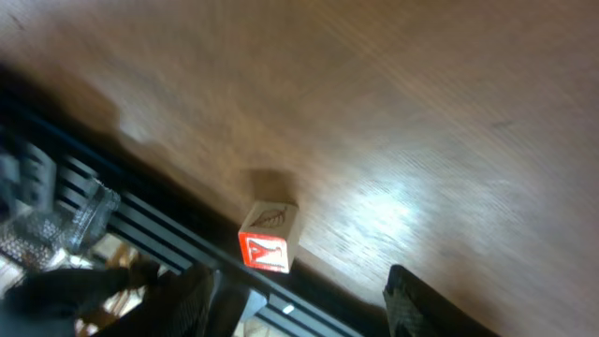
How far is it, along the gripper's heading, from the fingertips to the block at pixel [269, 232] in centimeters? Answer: 7.2 centimetres.
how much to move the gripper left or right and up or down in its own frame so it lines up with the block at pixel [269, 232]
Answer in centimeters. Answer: Left 1.6 centimetres; down 3.5 centimetres.
